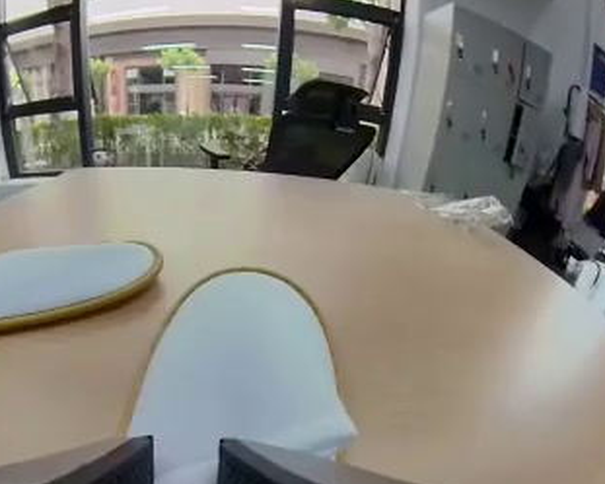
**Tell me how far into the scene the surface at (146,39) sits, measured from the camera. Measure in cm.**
192.6

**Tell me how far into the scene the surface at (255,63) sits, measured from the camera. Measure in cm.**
219.3

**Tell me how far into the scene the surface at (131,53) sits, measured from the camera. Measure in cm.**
192.9

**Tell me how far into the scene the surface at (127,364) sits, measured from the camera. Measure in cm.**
12.4

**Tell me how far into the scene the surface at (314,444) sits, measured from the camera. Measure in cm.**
10.9

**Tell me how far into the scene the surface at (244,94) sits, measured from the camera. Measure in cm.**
226.7

